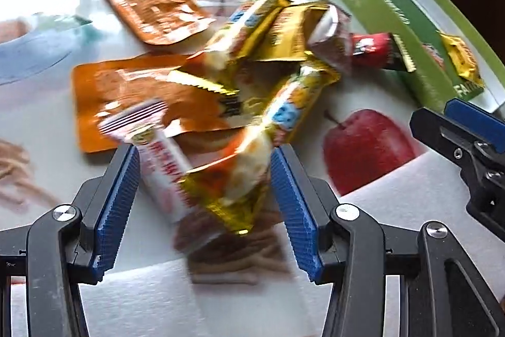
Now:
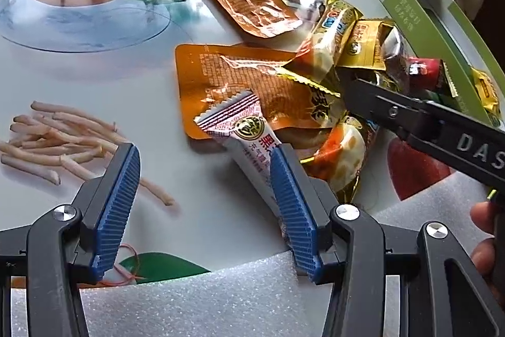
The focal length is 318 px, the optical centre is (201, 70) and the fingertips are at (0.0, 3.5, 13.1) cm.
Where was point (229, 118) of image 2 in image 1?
[122, 128]
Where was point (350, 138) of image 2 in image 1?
[250, 141]
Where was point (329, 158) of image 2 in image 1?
[224, 165]
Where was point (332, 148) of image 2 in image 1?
[229, 154]
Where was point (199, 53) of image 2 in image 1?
[95, 71]
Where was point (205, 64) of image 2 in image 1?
[99, 80]
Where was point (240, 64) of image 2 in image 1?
[135, 76]
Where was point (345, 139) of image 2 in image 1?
[244, 143]
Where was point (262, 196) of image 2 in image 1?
[156, 202]
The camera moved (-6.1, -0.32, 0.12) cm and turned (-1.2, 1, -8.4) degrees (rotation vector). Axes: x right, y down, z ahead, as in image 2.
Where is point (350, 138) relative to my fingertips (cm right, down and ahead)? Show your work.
Match in image 1: (250, 141)
Lens distortion: too large to triangulate
Depth by eye ≈ 14.4 cm
Right of the camera ≈ 7.4 cm
Down from the camera ≈ 3.4 cm
From the fingertips = (right, down, depth) − fingertips = (7.4, 3.4, 14.4) − (0.0, 3.5, 13.1) = (7.4, -0.1, 1.3) cm
Between the fingers? no
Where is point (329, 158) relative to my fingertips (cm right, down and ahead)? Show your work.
Match in image 1: (224, 165)
Lens distortion: too large to triangulate
Depth by eye ≈ 13.9 cm
Right of the camera ≈ 6.1 cm
Down from the camera ≈ 4.2 cm
From the fingertips = (right, down, depth) − fingertips = (6.1, 4.2, 13.9) − (0.0, 3.5, 13.1) = (6.1, 0.7, 0.8) cm
Between the fingers? no
